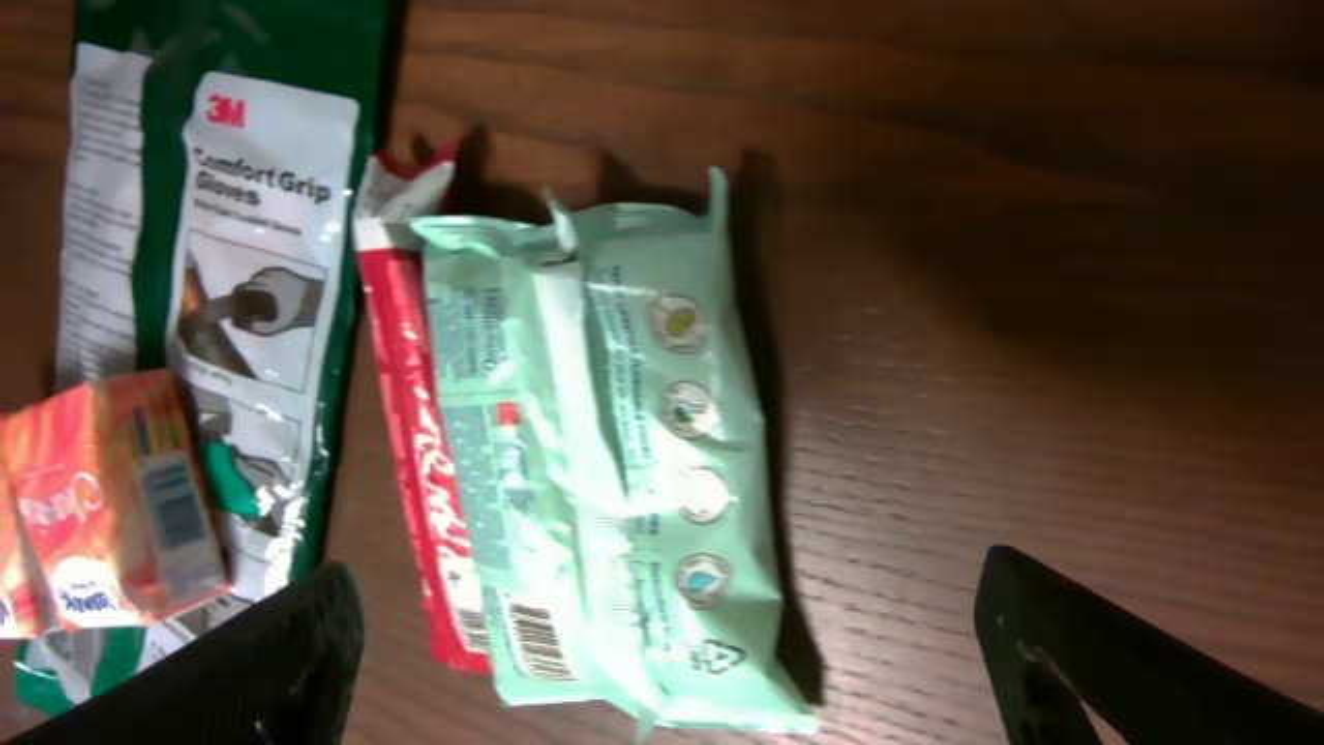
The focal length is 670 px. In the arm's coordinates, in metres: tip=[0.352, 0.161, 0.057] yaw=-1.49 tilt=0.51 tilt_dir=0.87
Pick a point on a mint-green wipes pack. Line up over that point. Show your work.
Mint-green wipes pack: at (644, 477)
Going straight down, the gripper lands at: (747, 517)
Offset right in the image ≈ -0.022 m
Offset up in the image ≈ 0.008 m
Image right, in the arm's axes = (cos(yaw), sin(yaw)) = (cos(-1.49), sin(-1.49)) = (0.081, -0.997)
Image up, in the arm's axes = (-sin(yaw), cos(yaw)) = (0.997, 0.081)
Move = offset right × image right + offset up × image up = -0.022 × (0.081, -0.997) + 0.008 × (0.997, 0.081) = (0.006, 0.023) m
New position = tip + move = (0.352, 0.161) + (0.006, 0.023) = (0.358, 0.184) m
Distance to move = √(0.006² + 0.023²) = 0.024 m
Lined up already (within 0.02 m)? 0.024 ≥ 0.02, so no
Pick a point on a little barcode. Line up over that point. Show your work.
Little barcode: at (534, 636)
Going straight down, the gripper lands at: (747, 517)
Offset right in the image ≈ -0.052 m
Offset up in the image ≈ -0.035 m
Image right, in the arm's axes = (cos(yaw), sin(yaw)) = (cos(-1.49), sin(-1.49)) = (0.081, -0.997)
Image up, in the arm's axes = (-sin(yaw), cos(yaw)) = (0.997, 0.081)
Move = offset right × image right + offset up × image up = -0.052 × (0.081, -0.997) + (-0.035) × (0.997, 0.081) = (-0.039, 0.049) m
New position = tip + move = (0.352, 0.161) + (-0.039, 0.049) = (0.313, 0.210) m
Distance to move = √((-0.039)² + 0.049²) = 0.063 m
Lined up already (within 0.02 m)? 0.063 ≥ 0.02, so no
